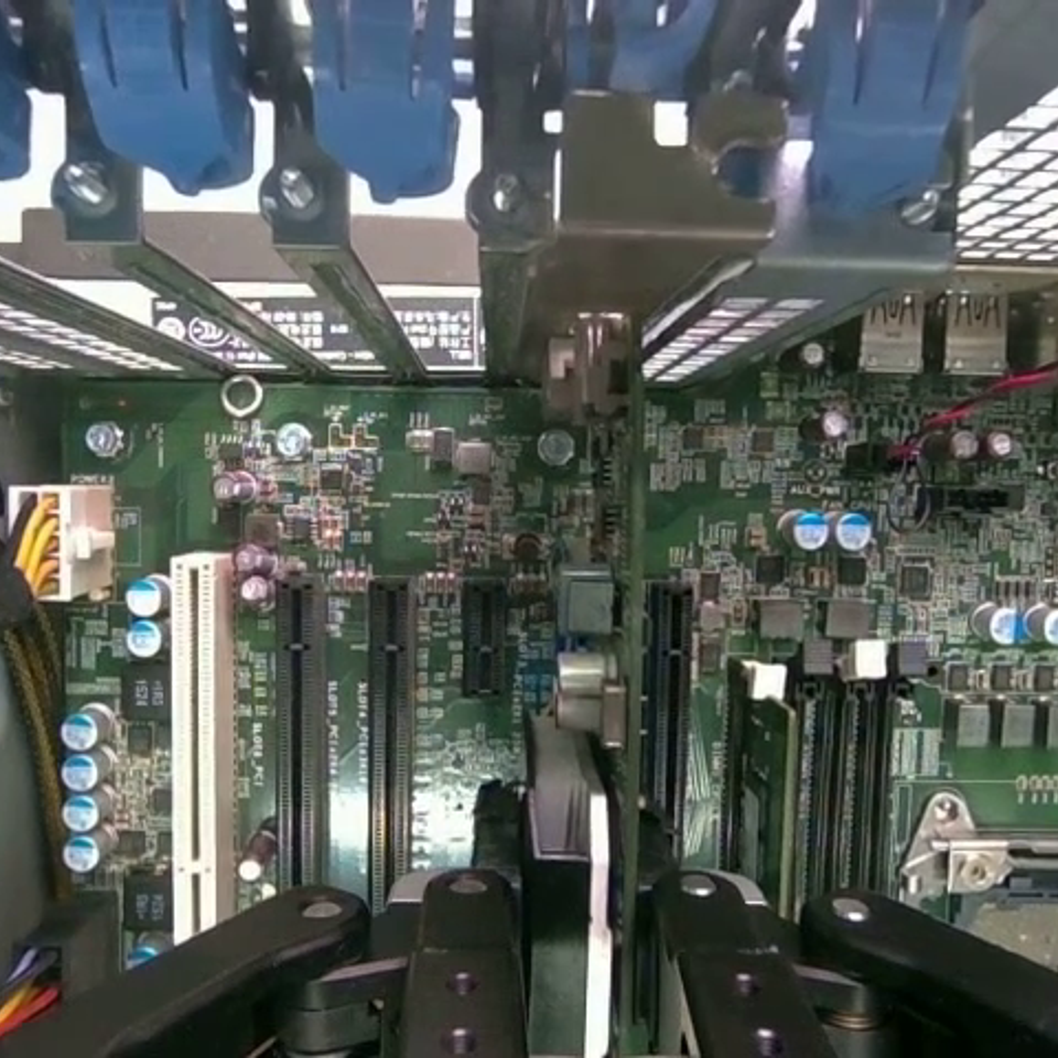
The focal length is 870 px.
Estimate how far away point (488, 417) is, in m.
0.194
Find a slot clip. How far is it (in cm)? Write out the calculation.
Location: (164, 89)
Opposite edges: (87, 100), (248, 92)
Size in the image = √((248 − 87)² + (100 − 92)²) = 161 px
Real size ≈ 1.3 cm
Distance from the camera = focal length × real size ÷ size in the image = 870 × 1.3 ÷ 161 = 7.0 cm
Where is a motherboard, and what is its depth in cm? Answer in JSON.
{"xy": [474, 508], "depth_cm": 19.5}
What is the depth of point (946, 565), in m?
0.198
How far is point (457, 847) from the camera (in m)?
0.197
